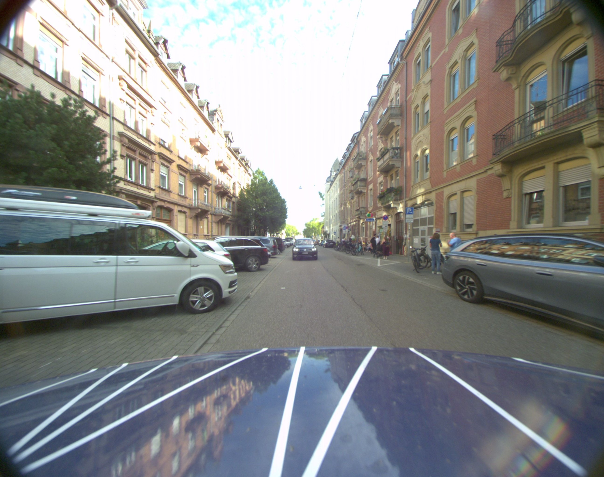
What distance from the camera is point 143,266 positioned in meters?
3.79

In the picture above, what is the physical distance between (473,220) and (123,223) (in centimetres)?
1327

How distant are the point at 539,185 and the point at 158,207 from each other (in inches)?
905

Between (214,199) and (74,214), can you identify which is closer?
(74,214)

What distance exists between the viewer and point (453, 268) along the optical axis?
16.6 ft

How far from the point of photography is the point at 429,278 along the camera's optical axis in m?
8.28

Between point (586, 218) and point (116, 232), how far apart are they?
12222 millimetres

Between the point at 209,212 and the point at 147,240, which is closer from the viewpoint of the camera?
the point at 147,240

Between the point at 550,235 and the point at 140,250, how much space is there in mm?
11215

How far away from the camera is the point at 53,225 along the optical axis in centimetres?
332

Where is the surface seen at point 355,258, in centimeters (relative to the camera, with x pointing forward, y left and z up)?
(1729, -431, -141)

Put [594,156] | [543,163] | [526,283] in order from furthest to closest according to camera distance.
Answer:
[543,163] → [594,156] → [526,283]

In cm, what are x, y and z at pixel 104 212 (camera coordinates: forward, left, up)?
(384, 360, 51)

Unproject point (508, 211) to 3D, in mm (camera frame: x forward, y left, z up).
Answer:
(8251, -7996, 1129)

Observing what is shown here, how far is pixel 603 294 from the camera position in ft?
8.92

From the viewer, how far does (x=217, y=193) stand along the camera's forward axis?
2886cm

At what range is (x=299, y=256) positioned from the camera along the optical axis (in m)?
15.0

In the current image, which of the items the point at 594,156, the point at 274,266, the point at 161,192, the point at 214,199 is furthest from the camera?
the point at 214,199

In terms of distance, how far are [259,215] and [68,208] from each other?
99.2ft

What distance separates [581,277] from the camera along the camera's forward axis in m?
2.95

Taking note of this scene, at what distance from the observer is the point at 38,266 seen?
3.11m

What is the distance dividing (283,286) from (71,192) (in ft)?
24.6

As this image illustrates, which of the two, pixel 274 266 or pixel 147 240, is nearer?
pixel 147 240
